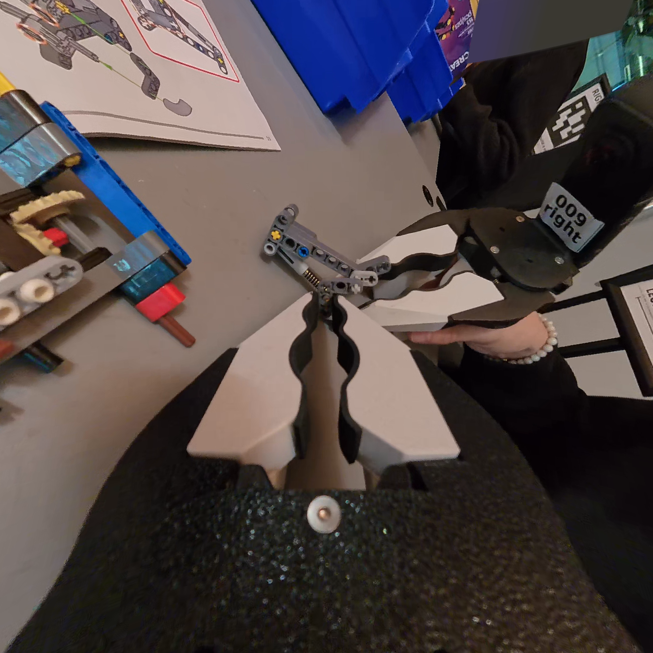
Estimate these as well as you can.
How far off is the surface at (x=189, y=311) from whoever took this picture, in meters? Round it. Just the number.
0.12
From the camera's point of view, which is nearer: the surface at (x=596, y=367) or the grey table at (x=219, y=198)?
grey table at (x=219, y=198)
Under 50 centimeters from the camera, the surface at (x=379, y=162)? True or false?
true
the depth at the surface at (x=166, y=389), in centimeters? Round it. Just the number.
10
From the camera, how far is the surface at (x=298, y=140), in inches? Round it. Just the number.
8
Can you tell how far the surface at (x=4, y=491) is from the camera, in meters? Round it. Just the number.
0.07
